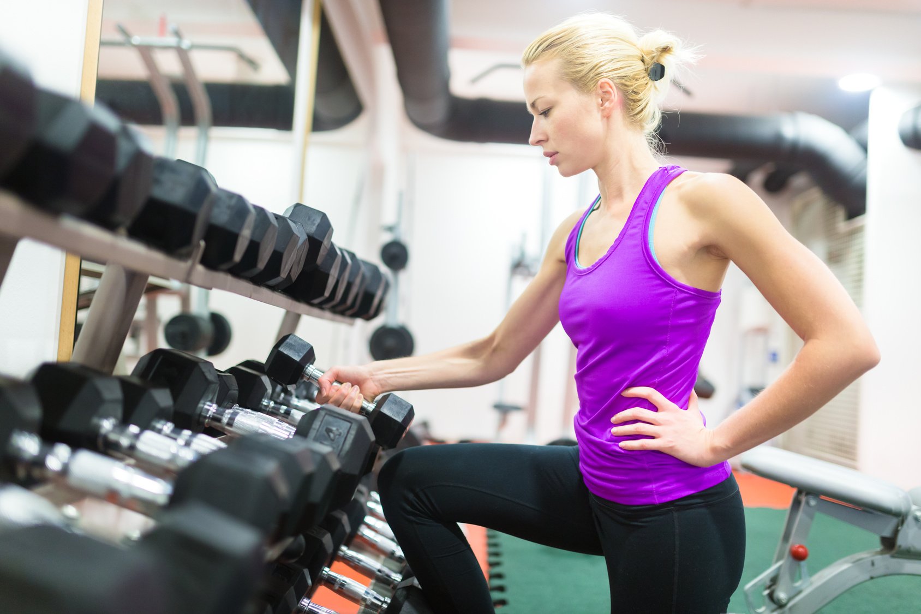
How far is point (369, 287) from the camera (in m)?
1.68
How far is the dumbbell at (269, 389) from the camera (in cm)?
139.3
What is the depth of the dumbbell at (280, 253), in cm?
98.0
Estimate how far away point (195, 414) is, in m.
0.95
